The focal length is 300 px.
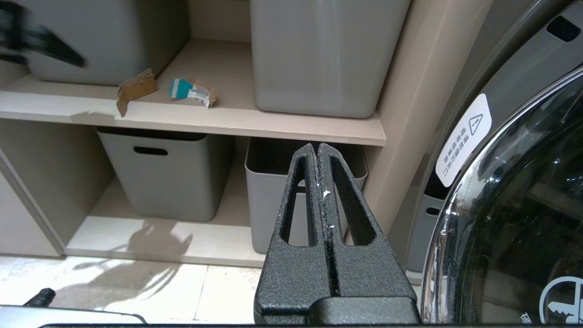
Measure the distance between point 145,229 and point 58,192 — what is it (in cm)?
23.2

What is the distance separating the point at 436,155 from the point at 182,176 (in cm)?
61.0

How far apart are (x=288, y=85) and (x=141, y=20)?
31.8 centimetres

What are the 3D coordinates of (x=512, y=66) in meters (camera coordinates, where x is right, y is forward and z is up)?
(0.201, 0.269, 0.089)

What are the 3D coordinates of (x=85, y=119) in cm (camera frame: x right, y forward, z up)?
(-37.9, 54.6, 8.3)

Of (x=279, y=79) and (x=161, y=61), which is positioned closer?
(x=279, y=79)

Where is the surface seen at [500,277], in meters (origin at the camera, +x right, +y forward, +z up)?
(0.191, 0.269, -0.104)

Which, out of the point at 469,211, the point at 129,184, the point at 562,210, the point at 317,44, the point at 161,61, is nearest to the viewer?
the point at 562,210

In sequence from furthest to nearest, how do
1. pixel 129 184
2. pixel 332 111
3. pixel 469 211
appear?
pixel 129 184 → pixel 332 111 → pixel 469 211

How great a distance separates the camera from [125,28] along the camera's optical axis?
55.2 centimetres

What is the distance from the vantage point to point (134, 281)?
77.4cm

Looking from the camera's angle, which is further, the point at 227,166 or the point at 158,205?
the point at 227,166

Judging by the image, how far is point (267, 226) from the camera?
2.480 feet

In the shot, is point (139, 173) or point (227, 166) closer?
point (139, 173)

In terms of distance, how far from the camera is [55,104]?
0.560m

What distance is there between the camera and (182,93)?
61.4cm

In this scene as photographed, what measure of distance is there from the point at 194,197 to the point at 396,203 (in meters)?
0.530

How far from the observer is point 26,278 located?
2.481ft

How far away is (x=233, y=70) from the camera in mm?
741

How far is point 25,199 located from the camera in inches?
25.92

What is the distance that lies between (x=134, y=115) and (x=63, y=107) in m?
0.135

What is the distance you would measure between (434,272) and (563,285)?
0.139 meters

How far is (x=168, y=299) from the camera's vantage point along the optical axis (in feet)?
2.448
